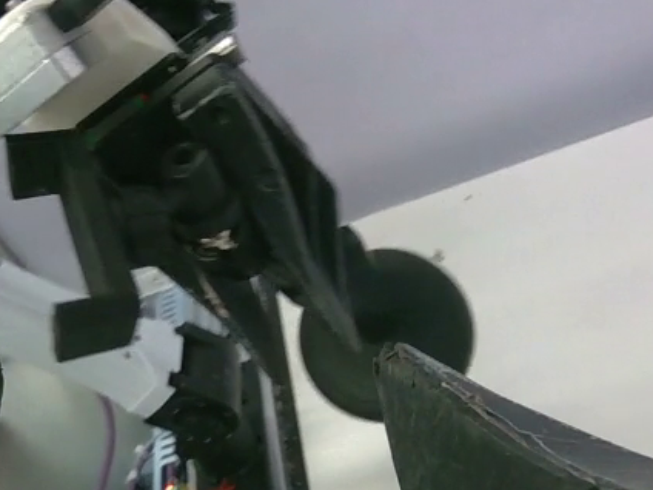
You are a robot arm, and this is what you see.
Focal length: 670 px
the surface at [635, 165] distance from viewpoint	28 inches
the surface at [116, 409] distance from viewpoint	27 inches
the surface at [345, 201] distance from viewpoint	33 inches
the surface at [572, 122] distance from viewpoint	32 inches
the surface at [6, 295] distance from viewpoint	17 inches
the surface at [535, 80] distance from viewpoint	30 inches
